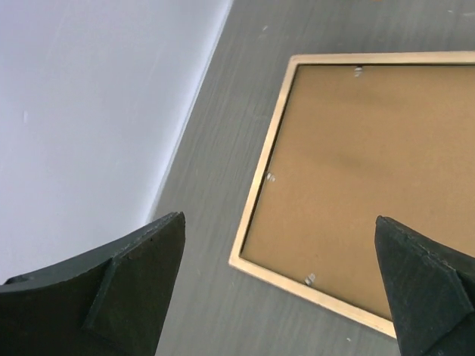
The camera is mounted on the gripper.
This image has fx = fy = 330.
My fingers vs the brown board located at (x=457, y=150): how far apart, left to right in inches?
right by 7.9 inches
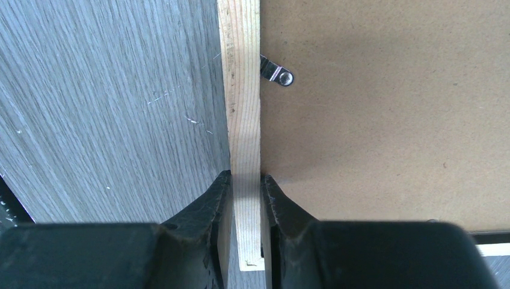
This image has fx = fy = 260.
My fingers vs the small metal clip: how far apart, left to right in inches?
right by 0.5 inches
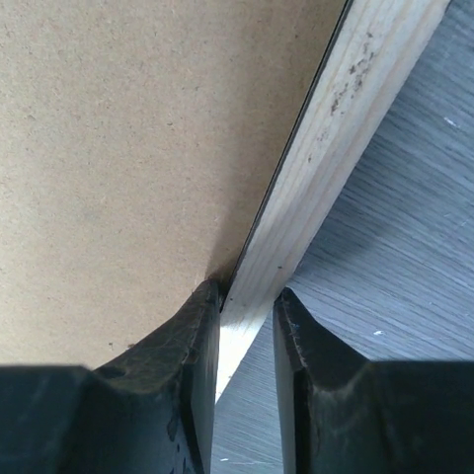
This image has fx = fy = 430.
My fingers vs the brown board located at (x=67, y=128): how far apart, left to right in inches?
left by 1.9 inches
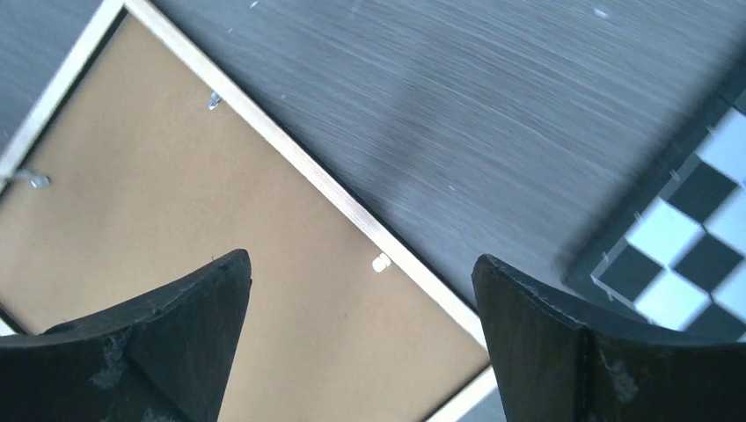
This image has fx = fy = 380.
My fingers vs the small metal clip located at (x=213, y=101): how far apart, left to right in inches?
left by 4.8 inches
